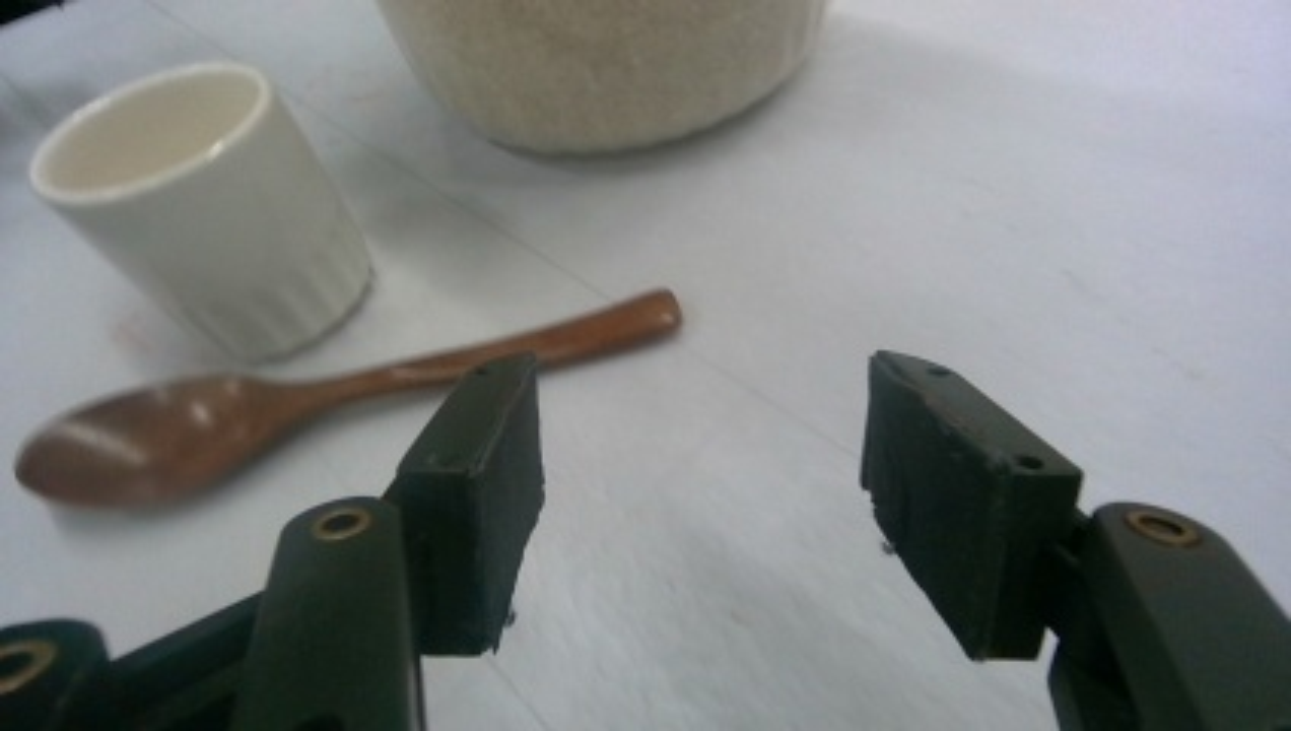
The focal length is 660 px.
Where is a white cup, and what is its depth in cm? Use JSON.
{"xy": [181, 175], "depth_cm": 15.9}
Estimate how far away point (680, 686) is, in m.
0.14
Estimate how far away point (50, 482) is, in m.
0.18
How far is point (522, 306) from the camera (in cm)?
21.1
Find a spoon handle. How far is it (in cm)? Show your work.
Location: (643, 318)
Edges: (332, 402), (676, 309)
Size in the image = √((676 − 332)² + (402 − 309)²) = 356 px
Physical size ≈ 10.4 cm
Depth = focal length × physical size / size in the image = 660 × 10.4 / 356 = 19.3 cm
